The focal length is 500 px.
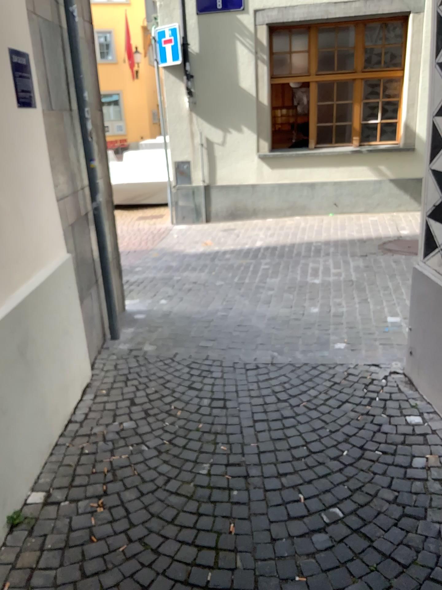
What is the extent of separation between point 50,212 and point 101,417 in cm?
123

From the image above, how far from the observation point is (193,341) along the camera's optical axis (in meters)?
3.98

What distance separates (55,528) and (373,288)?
3.75 metres

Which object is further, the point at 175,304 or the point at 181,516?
the point at 175,304

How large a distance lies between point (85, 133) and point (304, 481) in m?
2.69

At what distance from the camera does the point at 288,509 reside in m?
2.15

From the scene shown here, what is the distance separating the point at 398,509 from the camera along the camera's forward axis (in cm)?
209

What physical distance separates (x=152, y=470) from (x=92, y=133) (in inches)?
94.5

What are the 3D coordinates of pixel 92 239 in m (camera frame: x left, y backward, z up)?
(0.97, -3.76, 0.37)

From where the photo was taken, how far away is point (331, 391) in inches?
122

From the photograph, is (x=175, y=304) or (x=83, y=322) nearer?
(x=83, y=322)

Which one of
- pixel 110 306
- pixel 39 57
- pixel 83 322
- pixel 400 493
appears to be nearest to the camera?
pixel 400 493

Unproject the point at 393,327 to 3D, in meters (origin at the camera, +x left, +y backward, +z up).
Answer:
(-1.40, -4.01, -0.31)

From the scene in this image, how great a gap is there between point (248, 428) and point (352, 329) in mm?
1606

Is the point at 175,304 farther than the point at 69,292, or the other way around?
the point at 175,304

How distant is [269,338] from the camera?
13.0 ft

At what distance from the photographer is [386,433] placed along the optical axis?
262 cm

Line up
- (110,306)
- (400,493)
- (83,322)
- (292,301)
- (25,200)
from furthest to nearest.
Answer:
(292,301), (110,306), (83,322), (25,200), (400,493)

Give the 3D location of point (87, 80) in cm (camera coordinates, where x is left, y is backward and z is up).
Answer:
(92, -344, 144)

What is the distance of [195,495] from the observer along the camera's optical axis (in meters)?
2.24

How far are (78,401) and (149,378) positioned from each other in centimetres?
51

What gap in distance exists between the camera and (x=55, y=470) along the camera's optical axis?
2408 millimetres

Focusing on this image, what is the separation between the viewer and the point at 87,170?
364 centimetres
